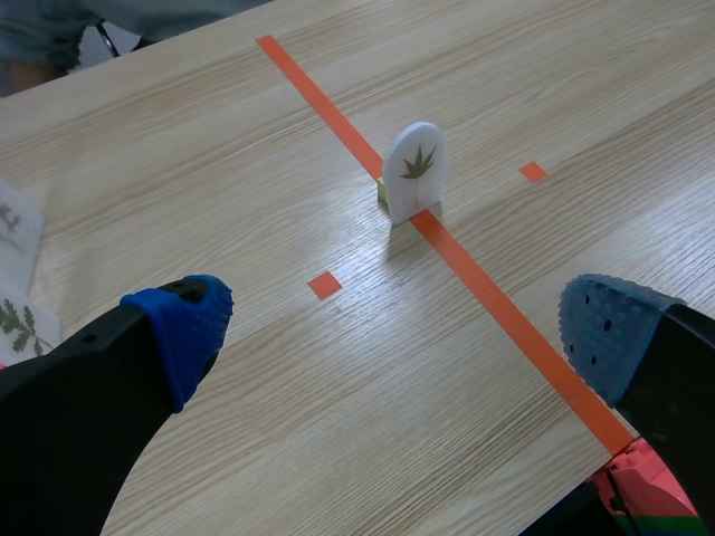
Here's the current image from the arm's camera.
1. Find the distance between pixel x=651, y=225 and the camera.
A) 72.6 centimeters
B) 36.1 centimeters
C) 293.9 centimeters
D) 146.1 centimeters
B) 36.1 centimeters
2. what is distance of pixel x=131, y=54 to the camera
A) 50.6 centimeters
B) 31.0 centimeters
A) 50.6 centimeters
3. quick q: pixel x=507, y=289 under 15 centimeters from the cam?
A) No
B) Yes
A) No
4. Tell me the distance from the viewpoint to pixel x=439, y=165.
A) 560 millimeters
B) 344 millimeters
B) 344 millimeters
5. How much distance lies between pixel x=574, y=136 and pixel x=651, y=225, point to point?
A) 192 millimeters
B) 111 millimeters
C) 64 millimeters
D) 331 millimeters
B) 111 millimeters
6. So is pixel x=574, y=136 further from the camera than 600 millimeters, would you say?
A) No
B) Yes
A) No
